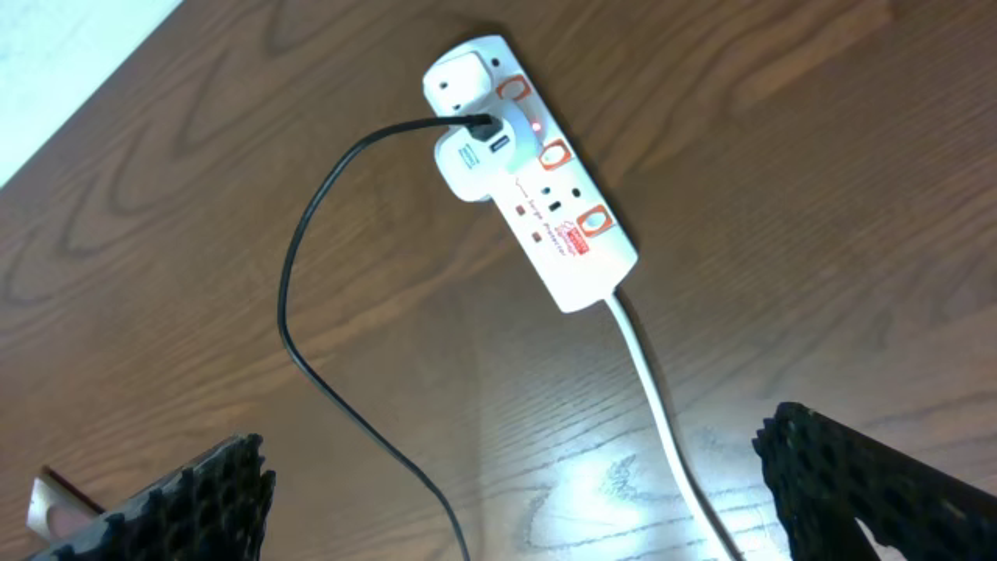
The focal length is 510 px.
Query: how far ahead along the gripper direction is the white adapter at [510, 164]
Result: 0.26 m
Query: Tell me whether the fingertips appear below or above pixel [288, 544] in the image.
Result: above
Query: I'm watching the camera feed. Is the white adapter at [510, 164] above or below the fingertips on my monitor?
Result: above
